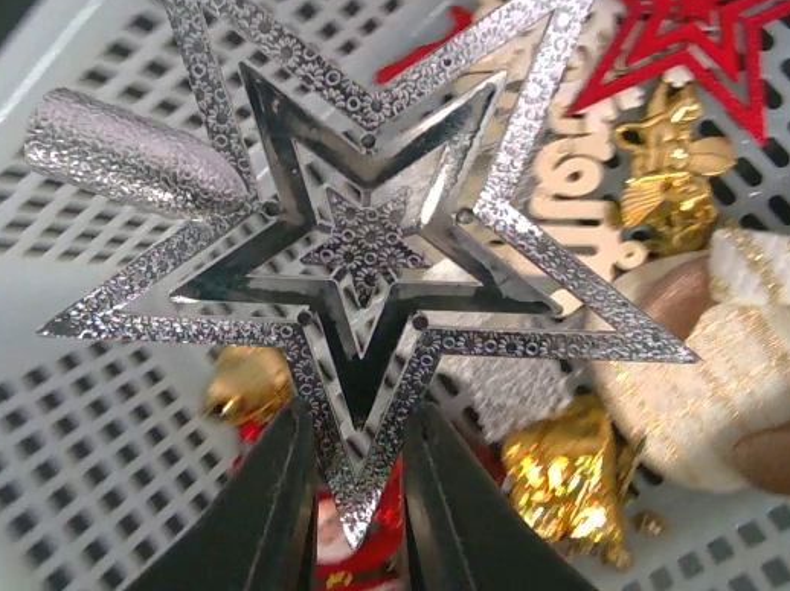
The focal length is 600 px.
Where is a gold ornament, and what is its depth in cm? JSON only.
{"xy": [668, 198], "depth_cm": 18.6}
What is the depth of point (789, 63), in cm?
18.3
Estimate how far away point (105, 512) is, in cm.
20.3
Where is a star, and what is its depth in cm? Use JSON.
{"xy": [366, 247], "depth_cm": 8.2}
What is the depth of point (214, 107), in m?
0.078
